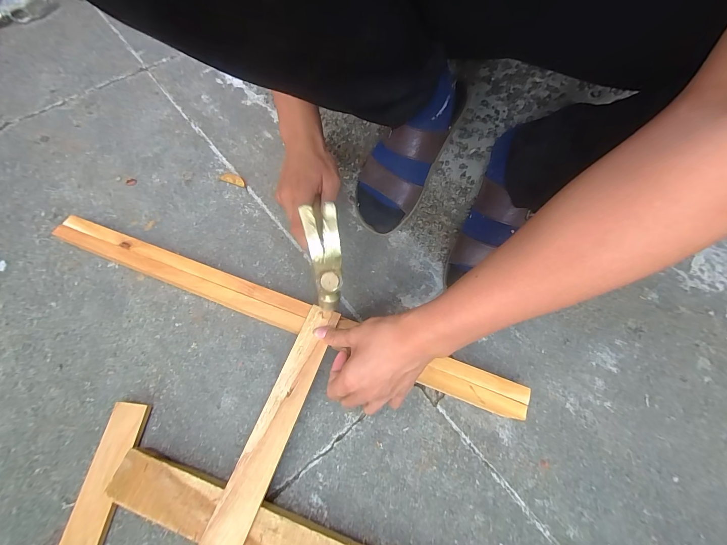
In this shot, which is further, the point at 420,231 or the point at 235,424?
the point at 420,231

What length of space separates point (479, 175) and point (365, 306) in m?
0.271

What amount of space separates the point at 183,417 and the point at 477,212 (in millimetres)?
452

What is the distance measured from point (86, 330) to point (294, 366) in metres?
0.310

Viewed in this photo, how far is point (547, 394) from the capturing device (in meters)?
0.392

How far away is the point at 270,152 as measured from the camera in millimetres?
562

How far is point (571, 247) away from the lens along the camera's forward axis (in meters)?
0.183

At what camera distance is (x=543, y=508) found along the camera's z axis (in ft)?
1.123

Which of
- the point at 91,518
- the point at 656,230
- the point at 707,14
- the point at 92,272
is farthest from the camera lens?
the point at 92,272

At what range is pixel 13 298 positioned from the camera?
450 millimetres

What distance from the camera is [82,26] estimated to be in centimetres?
74.6

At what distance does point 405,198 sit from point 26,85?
856 mm

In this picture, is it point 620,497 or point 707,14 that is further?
point 620,497

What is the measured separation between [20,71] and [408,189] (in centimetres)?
92.2

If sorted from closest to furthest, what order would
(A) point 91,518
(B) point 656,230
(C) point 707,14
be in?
(B) point 656,230 < (C) point 707,14 < (A) point 91,518

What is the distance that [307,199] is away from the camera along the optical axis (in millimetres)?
369

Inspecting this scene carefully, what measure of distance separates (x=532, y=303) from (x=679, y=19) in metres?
0.266

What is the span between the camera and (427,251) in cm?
47.5

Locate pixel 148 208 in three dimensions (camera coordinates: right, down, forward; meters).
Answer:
(-0.356, -0.106, 0.510)

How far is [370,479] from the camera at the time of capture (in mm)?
351

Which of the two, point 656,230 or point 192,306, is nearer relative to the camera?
point 656,230

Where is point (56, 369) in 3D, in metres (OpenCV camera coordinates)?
(-0.407, 0.128, 0.409)

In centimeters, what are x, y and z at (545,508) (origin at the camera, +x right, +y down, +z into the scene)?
(20.2, 26.3, 34.2)
